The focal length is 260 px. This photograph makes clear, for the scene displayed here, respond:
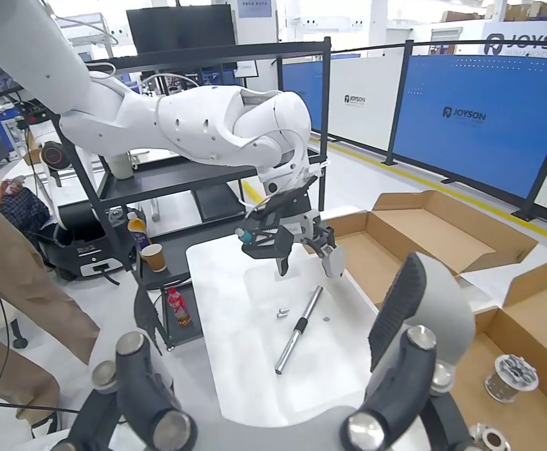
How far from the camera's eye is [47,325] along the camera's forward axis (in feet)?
3.068

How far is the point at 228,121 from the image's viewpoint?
35.8 centimetres

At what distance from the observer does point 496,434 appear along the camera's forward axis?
29.8 cm

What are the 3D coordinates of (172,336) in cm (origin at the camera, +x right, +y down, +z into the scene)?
(-47.3, 51.8, 117.5)

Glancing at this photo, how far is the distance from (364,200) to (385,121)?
1199mm

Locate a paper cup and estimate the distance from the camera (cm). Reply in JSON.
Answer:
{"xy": [152, 257], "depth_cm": 107.7}

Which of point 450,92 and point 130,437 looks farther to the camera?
point 450,92

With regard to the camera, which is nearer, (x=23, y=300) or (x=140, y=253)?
(x=23, y=300)

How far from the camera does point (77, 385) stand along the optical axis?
1063 millimetres

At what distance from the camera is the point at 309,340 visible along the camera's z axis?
1.498ft

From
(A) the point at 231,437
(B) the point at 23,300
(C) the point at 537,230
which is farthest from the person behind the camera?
(C) the point at 537,230

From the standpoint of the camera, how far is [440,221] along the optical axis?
2.350ft

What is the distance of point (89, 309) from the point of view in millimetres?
1476

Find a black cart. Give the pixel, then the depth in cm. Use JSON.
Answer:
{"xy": [176, 187], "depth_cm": 90.9}

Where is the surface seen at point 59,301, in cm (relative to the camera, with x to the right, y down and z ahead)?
(-81.5, 28.8, 95.5)

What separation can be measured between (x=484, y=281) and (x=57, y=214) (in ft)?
6.703

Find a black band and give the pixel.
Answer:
(300, 328)

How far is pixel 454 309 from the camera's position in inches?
2.96

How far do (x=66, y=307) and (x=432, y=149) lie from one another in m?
2.923

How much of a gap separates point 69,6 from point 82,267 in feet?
13.629

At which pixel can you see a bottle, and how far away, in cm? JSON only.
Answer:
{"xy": [178, 304], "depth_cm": 116.5}

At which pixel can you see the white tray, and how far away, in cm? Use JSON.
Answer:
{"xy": [246, 370], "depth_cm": 41.7}
